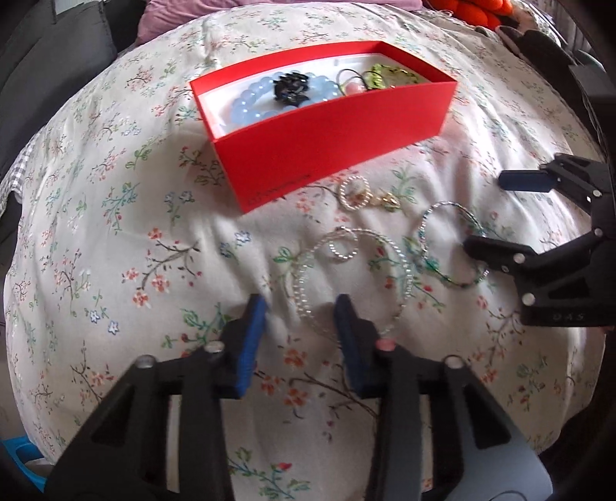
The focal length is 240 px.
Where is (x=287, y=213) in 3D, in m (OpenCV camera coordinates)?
(-0.006, -0.018, 0.139)

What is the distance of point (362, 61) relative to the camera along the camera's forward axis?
15.7 centimetres

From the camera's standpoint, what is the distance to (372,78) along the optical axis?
0.14 metres

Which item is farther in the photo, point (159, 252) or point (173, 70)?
point (173, 70)

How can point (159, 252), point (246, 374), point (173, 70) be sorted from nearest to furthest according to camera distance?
point (246, 374) → point (159, 252) → point (173, 70)

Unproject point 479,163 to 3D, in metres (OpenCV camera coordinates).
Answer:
(0.151, -0.065, 0.146)

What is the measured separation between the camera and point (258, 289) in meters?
0.12

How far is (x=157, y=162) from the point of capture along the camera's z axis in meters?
0.16

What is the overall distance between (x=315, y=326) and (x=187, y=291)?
0.07 m

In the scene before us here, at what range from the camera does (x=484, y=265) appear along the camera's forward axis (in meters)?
0.12

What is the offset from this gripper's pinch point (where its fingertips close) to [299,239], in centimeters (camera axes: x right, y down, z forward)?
(0.1, -3.6, 0.2)

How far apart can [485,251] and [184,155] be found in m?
0.22

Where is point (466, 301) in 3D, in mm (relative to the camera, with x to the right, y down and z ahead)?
(97, 34, 108)

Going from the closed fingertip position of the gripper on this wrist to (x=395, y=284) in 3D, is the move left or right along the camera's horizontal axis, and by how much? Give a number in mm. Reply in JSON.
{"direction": "right", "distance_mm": 53}

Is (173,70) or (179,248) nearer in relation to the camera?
(179,248)

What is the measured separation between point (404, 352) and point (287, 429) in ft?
0.22

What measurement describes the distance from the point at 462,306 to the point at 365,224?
76 mm

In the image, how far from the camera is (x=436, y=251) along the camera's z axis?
0.12 metres

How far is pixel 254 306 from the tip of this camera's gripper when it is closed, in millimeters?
33

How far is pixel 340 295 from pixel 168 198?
127 mm

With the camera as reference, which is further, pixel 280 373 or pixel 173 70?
pixel 173 70

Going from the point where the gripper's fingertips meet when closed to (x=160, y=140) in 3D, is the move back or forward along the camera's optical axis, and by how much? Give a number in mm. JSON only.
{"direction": "forward", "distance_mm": 42}

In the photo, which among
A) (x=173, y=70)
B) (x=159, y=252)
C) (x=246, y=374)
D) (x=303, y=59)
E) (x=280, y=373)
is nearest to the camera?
(x=246, y=374)

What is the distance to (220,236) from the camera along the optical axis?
13.2 cm

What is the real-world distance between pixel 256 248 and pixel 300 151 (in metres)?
0.06

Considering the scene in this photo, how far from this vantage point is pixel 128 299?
0.381 ft

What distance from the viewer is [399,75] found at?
14.6 centimetres
